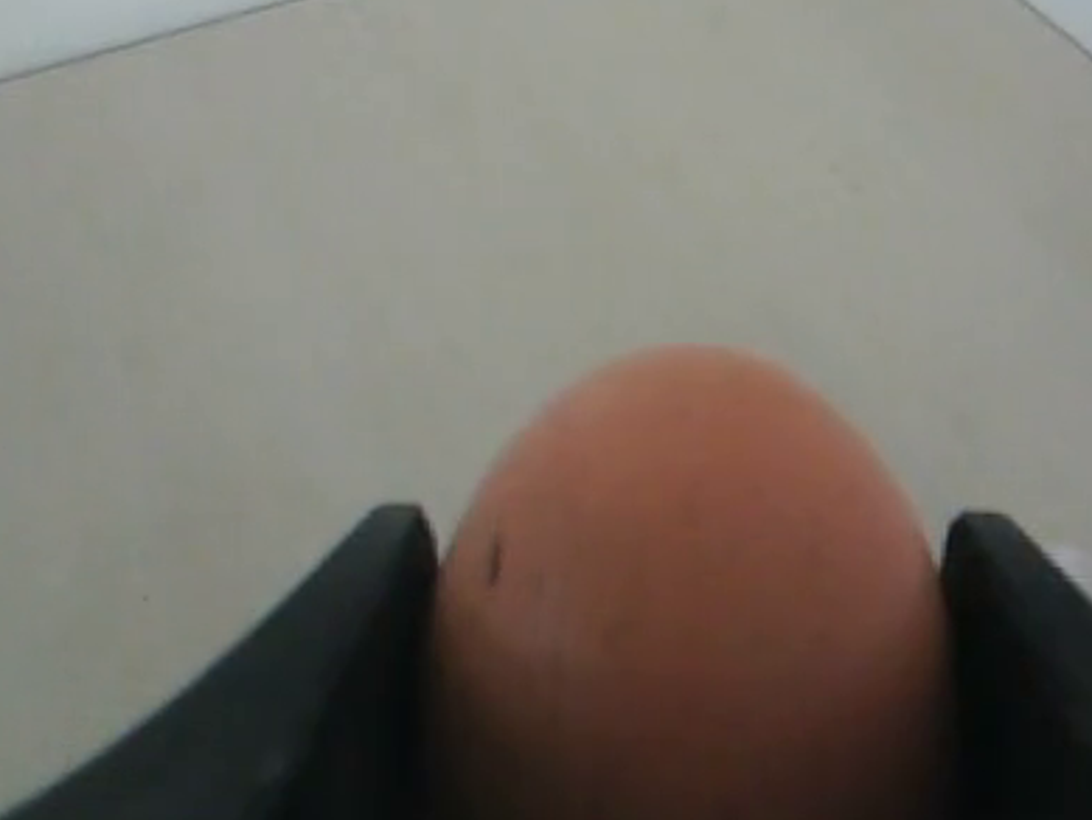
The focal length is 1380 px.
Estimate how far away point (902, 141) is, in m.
0.64
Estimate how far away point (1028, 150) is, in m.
0.63
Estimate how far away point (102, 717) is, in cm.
42.8
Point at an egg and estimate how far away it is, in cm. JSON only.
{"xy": [689, 689], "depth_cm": 8.9}
